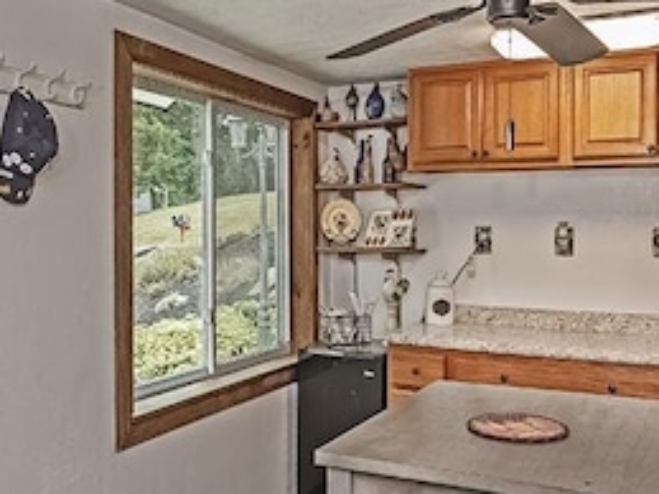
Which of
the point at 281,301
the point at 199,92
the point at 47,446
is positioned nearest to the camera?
the point at 47,446

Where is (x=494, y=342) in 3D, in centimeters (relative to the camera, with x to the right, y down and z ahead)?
(72, 42, 372)

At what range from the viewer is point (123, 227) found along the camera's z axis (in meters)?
2.88

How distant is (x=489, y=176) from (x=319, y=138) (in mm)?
917

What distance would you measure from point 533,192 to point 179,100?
1.78m

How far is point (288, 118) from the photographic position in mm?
4259

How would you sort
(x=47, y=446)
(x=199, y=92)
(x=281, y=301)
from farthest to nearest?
(x=281, y=301) → (x=199, y=92) → (x=47, y=446)

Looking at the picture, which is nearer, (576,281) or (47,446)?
(47,446)

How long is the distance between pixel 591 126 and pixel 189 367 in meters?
2.02

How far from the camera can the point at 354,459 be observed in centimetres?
185

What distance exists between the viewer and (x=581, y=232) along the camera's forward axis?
13.2ft

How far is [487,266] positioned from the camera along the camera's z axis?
4234 millimetres

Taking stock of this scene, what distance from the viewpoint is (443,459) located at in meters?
1.85

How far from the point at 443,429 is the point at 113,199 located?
4.60 feet

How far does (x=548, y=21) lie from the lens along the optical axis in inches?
77.0

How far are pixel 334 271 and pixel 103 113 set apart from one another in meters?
2.03

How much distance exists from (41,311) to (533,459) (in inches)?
59.6

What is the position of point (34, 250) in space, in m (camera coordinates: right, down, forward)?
(-0.90, 0.01, 2.50)

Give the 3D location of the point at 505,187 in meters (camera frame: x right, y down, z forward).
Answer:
(0.87, -0.30, 4.20)

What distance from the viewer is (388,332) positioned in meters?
4.35

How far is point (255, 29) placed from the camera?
10.6ft

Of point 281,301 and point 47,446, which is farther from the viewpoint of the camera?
point 281,301
